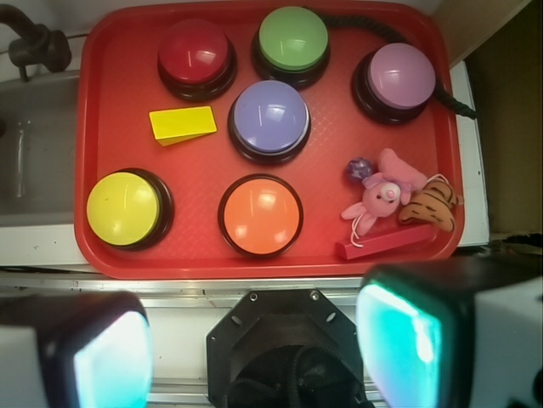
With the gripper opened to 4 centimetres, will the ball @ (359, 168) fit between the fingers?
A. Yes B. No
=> A. Yes
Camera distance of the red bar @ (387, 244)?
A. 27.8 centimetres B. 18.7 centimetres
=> A. 27.8 centimetres
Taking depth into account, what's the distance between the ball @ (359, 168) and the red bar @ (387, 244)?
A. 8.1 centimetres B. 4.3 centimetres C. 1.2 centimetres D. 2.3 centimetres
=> A. 8.1 centimetres
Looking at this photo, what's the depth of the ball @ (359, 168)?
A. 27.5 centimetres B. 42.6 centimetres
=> A. 27.5 centimetres
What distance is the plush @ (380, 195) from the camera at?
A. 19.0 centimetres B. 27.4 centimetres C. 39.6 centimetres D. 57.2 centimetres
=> B. 27.4 centimetres
